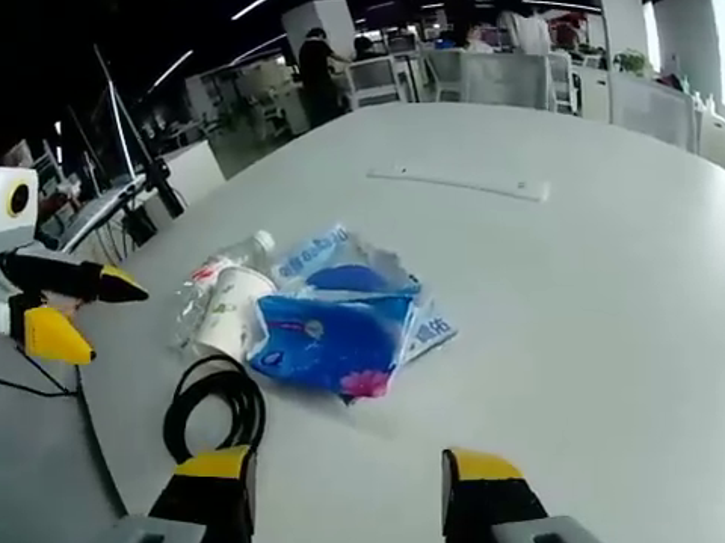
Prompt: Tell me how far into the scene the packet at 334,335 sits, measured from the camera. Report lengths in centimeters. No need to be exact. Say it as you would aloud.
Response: Twenty-four centimetres

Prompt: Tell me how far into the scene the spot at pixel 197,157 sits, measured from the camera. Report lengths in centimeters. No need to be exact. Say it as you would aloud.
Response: One hundred eighty-two centimetres

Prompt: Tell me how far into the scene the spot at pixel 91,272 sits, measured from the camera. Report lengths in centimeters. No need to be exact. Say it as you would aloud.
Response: Eighteen centimetres

